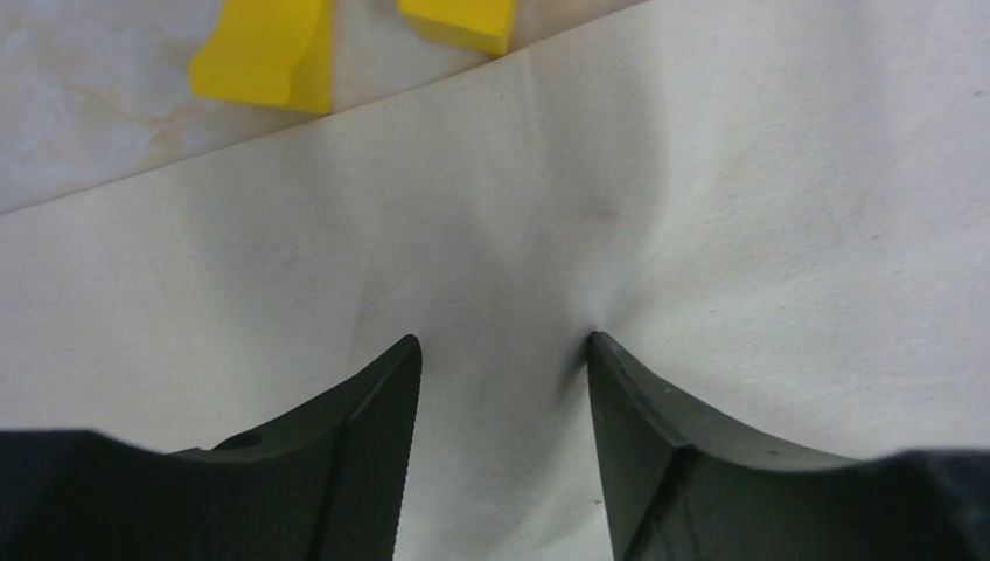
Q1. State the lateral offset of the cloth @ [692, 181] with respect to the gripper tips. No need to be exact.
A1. 6 centimeters right or so.

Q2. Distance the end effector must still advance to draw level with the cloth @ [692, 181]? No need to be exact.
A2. The cloth @ [692, 181] is 3 centimeters ahead.

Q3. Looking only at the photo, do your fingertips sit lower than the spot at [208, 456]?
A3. No.

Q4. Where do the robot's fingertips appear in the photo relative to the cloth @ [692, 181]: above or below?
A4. In the photo, the robot's fingertips are below the cloth @ [692, 181].

